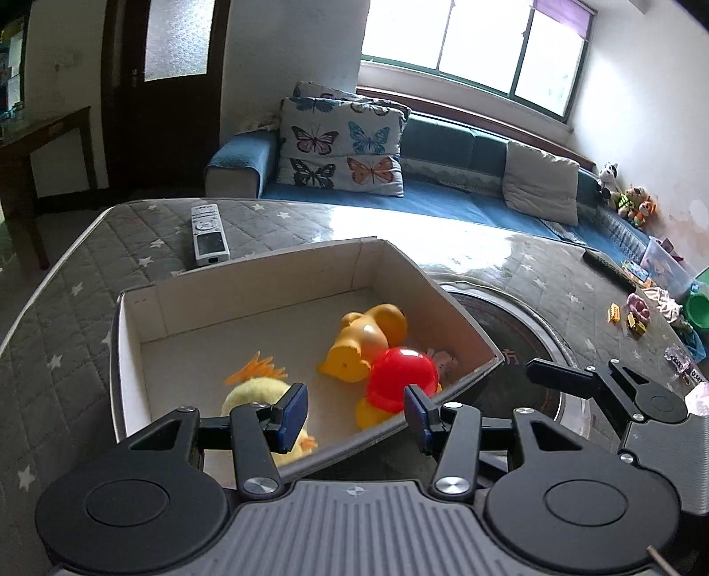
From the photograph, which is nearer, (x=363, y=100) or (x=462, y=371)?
(x=462, y=371)

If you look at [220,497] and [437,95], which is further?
[437,95]

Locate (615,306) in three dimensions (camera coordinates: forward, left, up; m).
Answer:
(0.495, -0.499, 0.012)

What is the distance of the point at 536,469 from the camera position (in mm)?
60

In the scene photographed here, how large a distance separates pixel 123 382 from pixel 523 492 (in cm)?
23.1

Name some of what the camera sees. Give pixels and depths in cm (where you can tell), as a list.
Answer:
- black round hotplate [509, 336]: 39.5 cm
- red ball-shaped toy [401, 374]: 23.3 cm
- yellow rubber duck [368, 340]: 27.2 cm
- grey remote [208, 232]: 42.4 cm
- pale yellow plush chick [257, 394]
- black remote [608, 268]: 62.3 cm

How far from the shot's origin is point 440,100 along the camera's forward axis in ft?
7.144

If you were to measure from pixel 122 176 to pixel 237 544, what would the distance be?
2587 mm

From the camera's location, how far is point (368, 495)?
59mm

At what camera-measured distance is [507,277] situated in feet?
1.652

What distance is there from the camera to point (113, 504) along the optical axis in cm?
4.4

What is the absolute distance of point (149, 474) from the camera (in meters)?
0.057

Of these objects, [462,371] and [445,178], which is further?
[445,178]

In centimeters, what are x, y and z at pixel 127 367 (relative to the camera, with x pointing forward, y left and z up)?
(20.1, 17.2, -4.1)

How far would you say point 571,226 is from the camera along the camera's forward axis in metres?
1.872

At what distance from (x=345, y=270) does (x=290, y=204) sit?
10.58 inches

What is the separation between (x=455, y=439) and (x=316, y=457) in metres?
0.114

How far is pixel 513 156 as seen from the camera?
1.794 m
